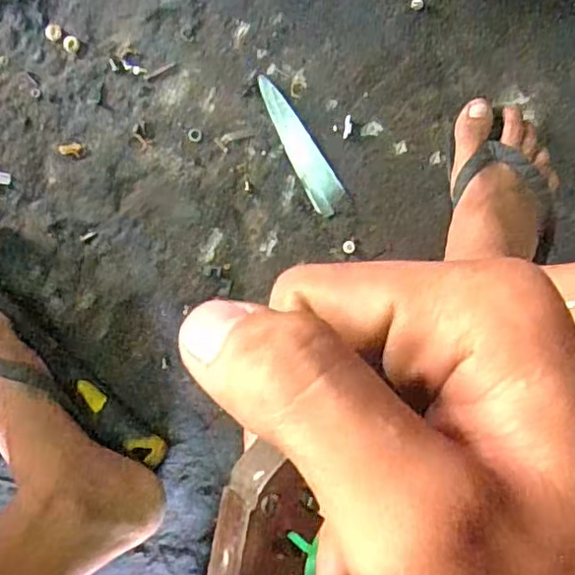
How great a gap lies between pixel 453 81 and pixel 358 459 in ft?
1.85

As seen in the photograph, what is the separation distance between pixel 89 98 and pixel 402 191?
1.011 feet

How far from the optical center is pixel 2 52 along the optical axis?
1.845 feet

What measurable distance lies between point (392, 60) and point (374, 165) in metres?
0.10

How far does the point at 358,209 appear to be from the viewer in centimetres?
58.3

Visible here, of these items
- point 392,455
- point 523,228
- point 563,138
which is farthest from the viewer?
point 563,138

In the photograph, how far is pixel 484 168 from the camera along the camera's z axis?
537 mm

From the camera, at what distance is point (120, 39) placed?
57.0 centimetres

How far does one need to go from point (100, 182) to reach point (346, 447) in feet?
1.70

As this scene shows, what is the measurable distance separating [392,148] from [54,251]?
1.091 ft

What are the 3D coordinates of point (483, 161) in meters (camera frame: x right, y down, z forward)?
(0.175, -0.112, 0.541)

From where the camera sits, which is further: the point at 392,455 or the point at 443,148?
the point at 443,148

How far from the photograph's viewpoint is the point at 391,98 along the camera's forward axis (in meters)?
0.58

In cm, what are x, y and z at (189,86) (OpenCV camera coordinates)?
(-9.2, -18.9, 57.0)

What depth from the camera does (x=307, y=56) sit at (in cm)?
57.9

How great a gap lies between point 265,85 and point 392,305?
0.49 meters

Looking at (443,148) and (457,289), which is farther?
(443,148)

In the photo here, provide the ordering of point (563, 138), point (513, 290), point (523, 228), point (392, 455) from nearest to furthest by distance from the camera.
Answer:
point (392, 455) → point (513, 290) → point (523, 228) → point (563, 138)

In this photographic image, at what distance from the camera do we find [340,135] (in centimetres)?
58.1

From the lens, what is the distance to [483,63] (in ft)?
1.95

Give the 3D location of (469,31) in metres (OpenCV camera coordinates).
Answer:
(0.176, -0.248, 0.588)

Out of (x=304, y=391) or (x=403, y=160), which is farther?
(x=403, y=160)

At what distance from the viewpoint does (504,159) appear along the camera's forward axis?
1.778ft
